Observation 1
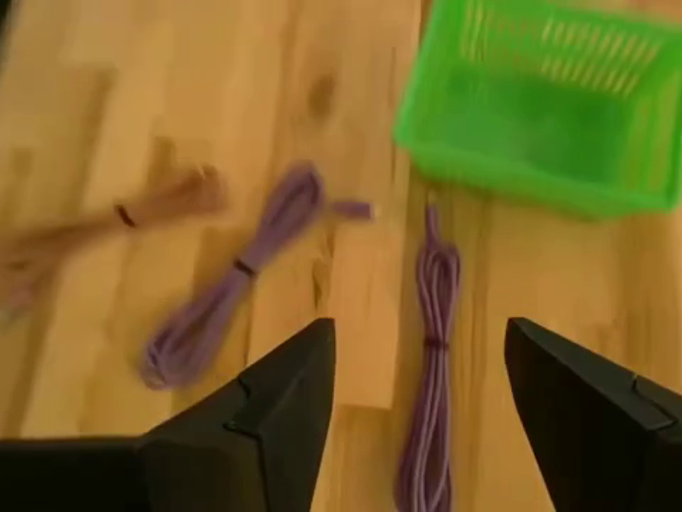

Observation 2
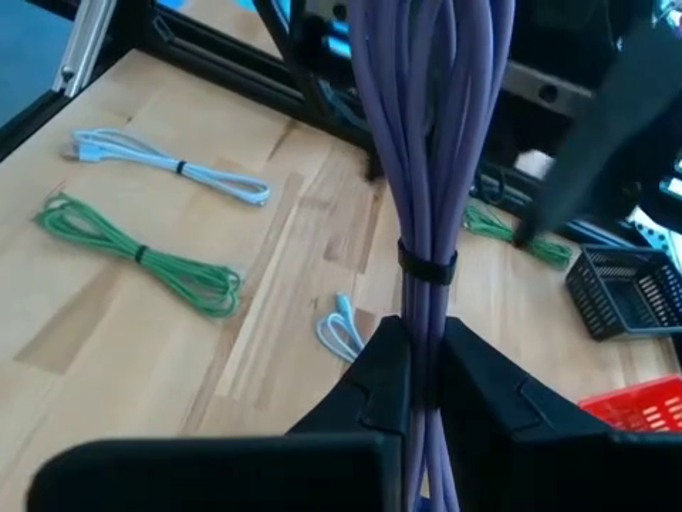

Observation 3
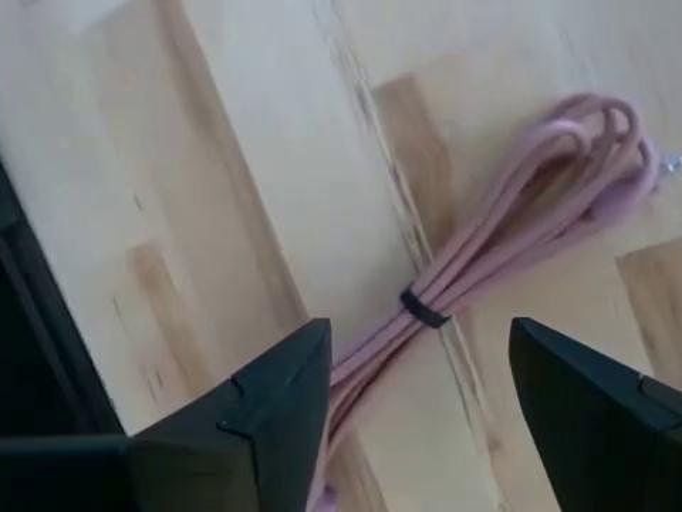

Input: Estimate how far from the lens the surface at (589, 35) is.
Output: That's 10.0 cm.
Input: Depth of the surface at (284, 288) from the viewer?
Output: Close to 14.2 cm.
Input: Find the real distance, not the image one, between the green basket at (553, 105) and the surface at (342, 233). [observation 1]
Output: That's roughly 16.1 cm.
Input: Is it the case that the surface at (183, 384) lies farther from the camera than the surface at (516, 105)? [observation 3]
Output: Yes
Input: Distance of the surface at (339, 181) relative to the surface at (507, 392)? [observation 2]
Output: Best guess: 45.5 cm.
